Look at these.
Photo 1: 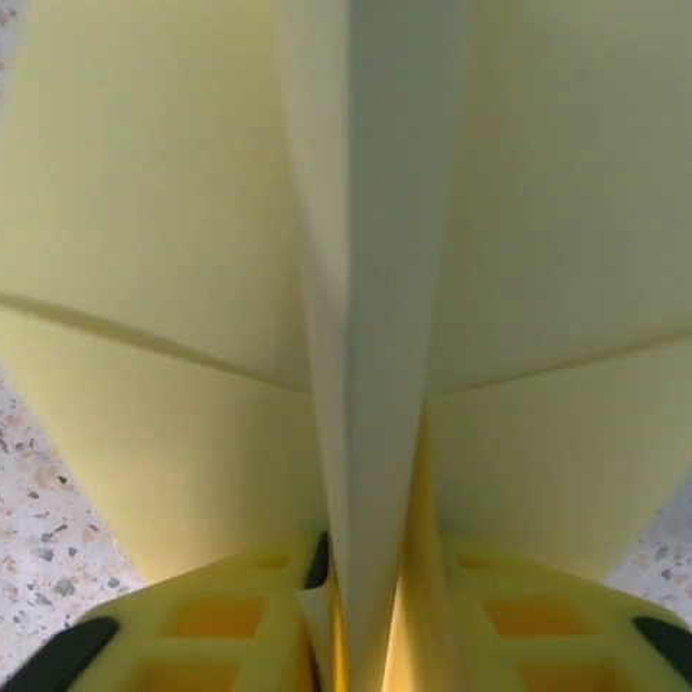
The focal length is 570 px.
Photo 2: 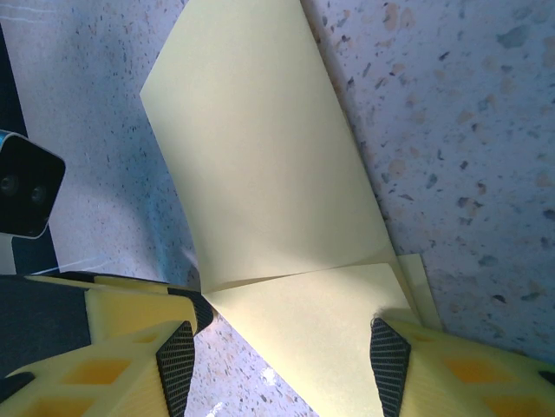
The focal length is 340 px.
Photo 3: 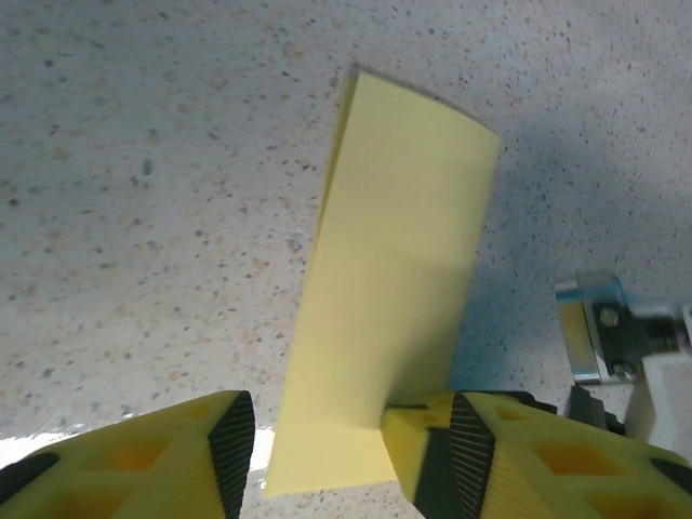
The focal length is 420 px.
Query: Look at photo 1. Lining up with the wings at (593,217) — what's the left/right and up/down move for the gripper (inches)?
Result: Right by 1.2 inches, up by 2.1 inches.
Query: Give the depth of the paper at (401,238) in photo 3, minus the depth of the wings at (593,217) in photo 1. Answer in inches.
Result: 5.1 inches.
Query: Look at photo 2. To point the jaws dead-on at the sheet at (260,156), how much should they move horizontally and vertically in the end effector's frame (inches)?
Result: Left by 0.3 inches, up by 1.5 inches.
